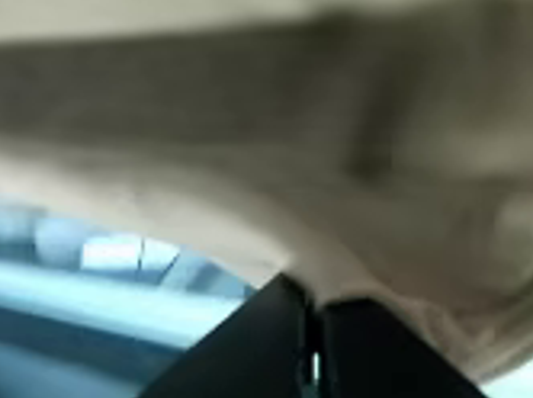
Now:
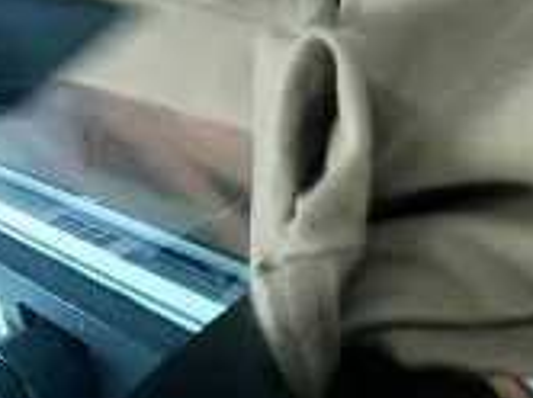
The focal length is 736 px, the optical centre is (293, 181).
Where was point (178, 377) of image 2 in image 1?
on the gripper
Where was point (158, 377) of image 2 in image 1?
on the gripper
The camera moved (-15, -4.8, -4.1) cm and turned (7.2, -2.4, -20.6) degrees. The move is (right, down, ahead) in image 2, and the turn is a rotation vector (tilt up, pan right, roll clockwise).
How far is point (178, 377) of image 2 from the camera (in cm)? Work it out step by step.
Same point in image 1: it moves with the camera, so can't triangulate
Depth ≈ 10.7 cm
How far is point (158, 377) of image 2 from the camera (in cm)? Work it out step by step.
Same point in image 1: it moves with the camera, so can't triangulate
Depth ≈ 10.8 cm
